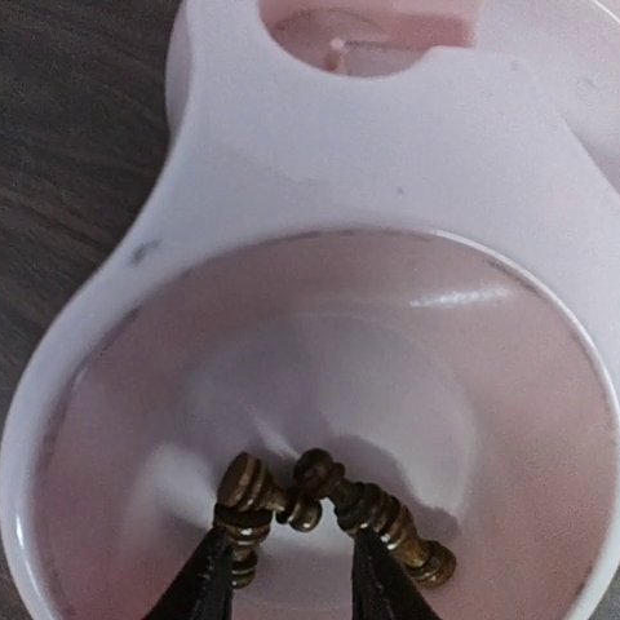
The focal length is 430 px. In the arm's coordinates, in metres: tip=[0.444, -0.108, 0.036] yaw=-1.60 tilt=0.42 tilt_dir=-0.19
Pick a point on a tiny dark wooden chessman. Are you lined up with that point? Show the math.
Tiny dark wooden chessman: at (362, 504)
Going straight down, the gripper lands at: (290, 524)
Offset right in the image ≈ 0.019 m
Offset up in the image ≈ 0.007 m
Image right, in the arm's axes = (cos(yaw), sin(yaw)) = (cos(-1.60), sin(-1.60)) = (-0.029, -1.000)
Image up, in the arm's axes = (-sin(yaw), cos(yaw)) = (1.000, -0.029)
Move = offset right · image right + offset up · image up = 0.019 · (-0.029, -1.000) + 0.007 · (1.000, -0.029) = (0.006, -0.019) m
Goal = tip + move = (0.444, -0.108) + (0.006, -0.019) = (0.450, -0.127) m
Distance to move = √(0.006² + (-0.019)²) = 0.01992 m
Lined up (within 0.02 m)? 0.01992 < 0.02, so yes
